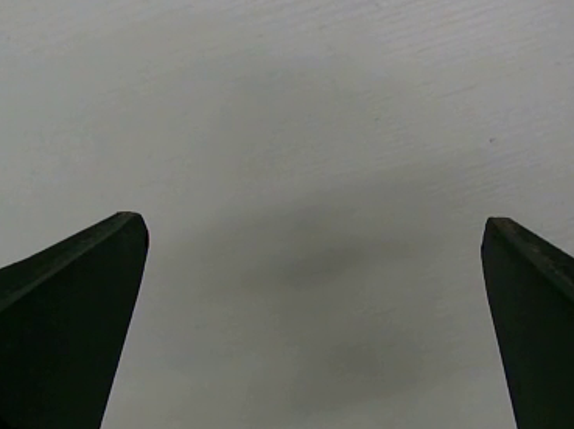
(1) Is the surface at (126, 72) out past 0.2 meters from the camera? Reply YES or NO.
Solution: YES
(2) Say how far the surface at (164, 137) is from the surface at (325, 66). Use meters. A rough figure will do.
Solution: Roughly 0.09 meters
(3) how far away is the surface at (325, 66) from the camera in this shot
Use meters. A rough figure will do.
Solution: Roughly 0.29 meters
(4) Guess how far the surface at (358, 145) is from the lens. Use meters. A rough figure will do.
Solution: Roughly 0.30 meters
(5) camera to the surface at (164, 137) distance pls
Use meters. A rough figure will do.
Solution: Roughly 0.31 meters
